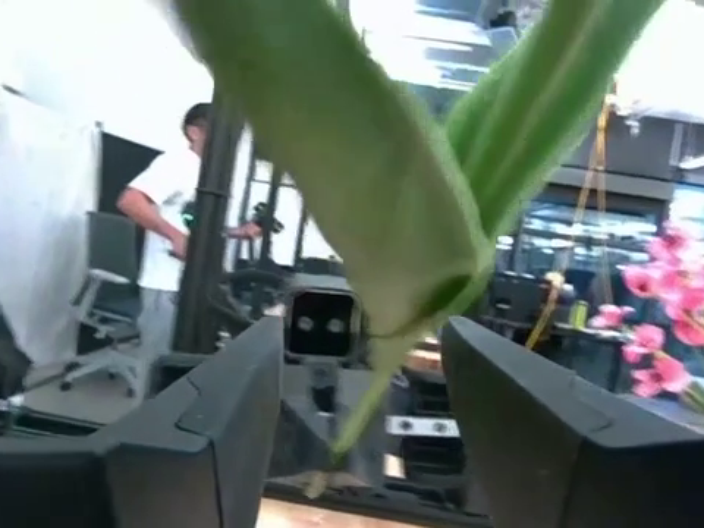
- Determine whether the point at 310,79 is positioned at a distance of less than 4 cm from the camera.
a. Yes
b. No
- b
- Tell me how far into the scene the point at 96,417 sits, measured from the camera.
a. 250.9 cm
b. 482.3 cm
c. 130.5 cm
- a
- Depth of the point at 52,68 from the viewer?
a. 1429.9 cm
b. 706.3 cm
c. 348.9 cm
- c
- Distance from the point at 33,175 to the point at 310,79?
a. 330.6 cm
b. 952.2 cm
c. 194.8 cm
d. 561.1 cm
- a
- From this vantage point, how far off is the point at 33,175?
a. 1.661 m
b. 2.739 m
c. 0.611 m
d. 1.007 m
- b
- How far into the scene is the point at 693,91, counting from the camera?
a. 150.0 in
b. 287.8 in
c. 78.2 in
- a
